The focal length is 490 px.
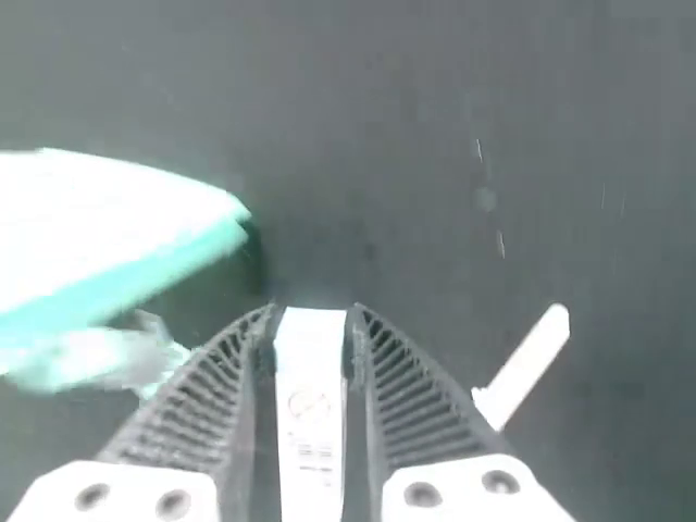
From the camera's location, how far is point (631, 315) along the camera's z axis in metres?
0.28

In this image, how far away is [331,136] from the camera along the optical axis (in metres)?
0.31

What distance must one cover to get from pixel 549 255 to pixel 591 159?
6.7 cm

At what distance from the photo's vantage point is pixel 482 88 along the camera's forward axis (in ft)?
1.03

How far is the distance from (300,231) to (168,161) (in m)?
0.10

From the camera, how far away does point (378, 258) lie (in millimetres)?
290

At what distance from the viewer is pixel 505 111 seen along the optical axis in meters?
0.31

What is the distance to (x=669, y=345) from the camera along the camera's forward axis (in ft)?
0.89

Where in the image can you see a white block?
(310, 392)

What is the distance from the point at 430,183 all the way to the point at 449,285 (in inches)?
2.52

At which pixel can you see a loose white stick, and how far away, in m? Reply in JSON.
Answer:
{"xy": [525, 364], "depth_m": 0.270}

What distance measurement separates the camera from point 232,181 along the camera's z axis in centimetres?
30.5

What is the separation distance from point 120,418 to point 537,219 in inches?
10.30

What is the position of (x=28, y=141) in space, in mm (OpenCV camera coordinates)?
(-199, -71, 316)

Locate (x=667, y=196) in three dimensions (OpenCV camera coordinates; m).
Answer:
(0.192, -0.034, 0.293)

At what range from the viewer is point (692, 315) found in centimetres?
27.5
